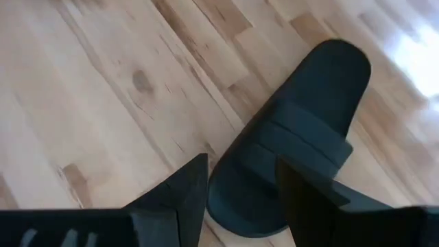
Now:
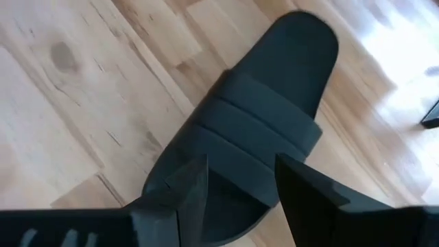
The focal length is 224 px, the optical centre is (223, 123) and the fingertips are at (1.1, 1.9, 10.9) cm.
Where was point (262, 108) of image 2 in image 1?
[301, 127]
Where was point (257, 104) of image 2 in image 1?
[297, 123]
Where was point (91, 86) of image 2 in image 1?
[161, 104]
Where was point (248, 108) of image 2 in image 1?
[290, 127]
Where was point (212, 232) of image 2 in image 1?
[256, 225]
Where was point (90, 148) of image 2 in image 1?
[163, 154]
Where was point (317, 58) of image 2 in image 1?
[351, 80]
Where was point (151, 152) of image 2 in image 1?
[209, 159]
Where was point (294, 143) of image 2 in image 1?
[329, 158]
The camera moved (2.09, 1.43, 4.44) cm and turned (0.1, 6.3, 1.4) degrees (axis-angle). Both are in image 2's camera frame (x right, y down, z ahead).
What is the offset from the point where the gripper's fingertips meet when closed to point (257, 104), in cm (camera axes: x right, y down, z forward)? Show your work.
In image 1: (297, 123)
Lens distortion: small
Corrected for the turn = (297, 123) rotated by (-0.1, -6.3, -1.4) degrees = (271, 122)
Parallax in y = 122 - 104 = 18 px
Pixels from centre = 122 - 123 = -1 px
Depth = (focal length * move down - pixels from centre * move ahead) / parallax = (224 * 1.43 - (-1) * 4.44) / 18 = (320.32 - (-4.44)) / 18 = 324.76 / 18 = 18.0 cm
Right of the camera = (x - centre x) * depth / focal length = (257 - 223) * 18.0 / 224 = 2.7 cm
Down from the camera = (y - centre y) * depth / focal length = (104 - 123) * 18.0 / 224 = -1.5 cm
Offset = (right, down, depth) - fingertips = (2.7, -1.5, 18.0) - (1.1, 1.9, 10.9) = (1.6, -3.4, 7.1) cm
Is that point where the fingertips would close? no
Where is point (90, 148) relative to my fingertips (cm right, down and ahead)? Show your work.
In image 1: (163, 154)
Lens distortion: small
Corrected for the turn = (163, 154) rotated by (-0.1, -6.3, -1.4) degrees = (136, 157)
Parallax in x = 136 - 90 = 46 px
Pixels from centre = 136 - 223 = -87 px
Depth = (focal length * move right - pixels from centre * move ahead) / parallax = (224 * 2.09 - (-87) * 4.44) / 46 = (468.16 - (-386.28)) / 46 = 854.44 / 46 = 18.6 cm
Right of the camera = (x - centre x) * depth / focal length = (90 - 223) * 18.6 / 224 = -11.0 cm
Down from the camera = (y - centre y) * depth / focal length = (148 - 123) * 18.6 / 224 = 2.1 cm
Offset = (right, down, depth) - fingertips = (-11.0, 2.1, 18.6) - (1.1, 1.9, 10.9) = (-12.1, 0.2, 7.7) cm
Is that point where the fingertips would close? no
